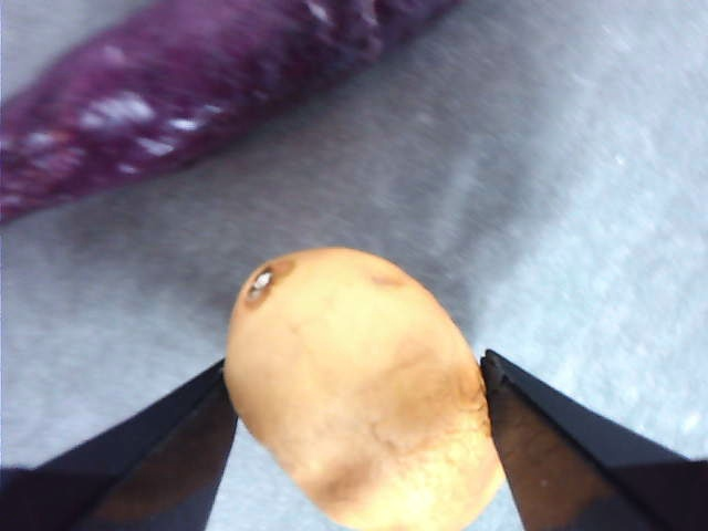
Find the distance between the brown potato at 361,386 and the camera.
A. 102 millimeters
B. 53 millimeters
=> A
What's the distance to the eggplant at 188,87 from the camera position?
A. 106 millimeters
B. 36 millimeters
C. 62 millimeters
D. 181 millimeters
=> A
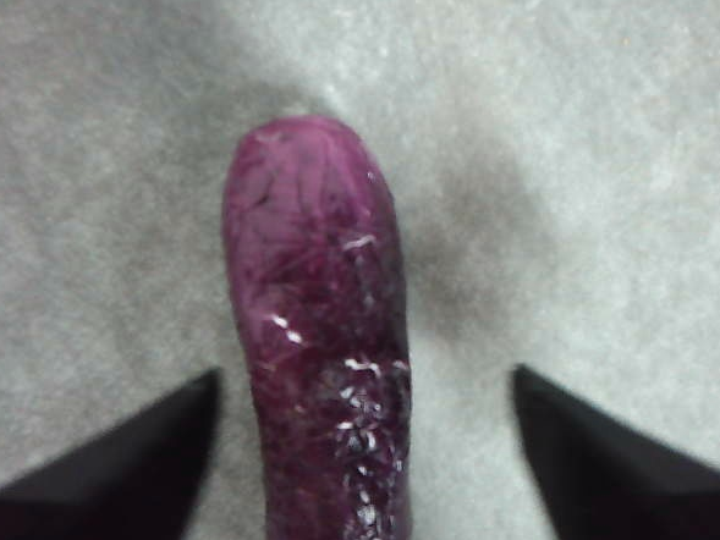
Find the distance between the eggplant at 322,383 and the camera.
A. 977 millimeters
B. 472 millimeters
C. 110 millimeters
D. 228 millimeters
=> C
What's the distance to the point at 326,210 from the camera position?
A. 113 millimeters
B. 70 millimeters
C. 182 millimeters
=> A
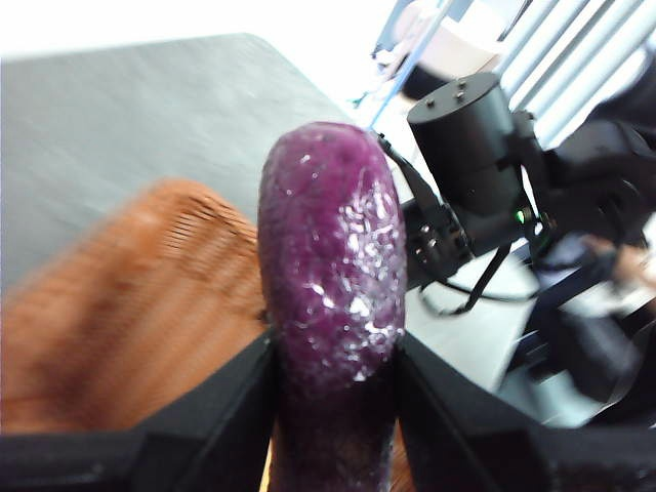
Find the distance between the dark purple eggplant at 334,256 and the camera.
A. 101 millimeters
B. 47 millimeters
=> A
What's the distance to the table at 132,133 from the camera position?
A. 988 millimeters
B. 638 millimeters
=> B
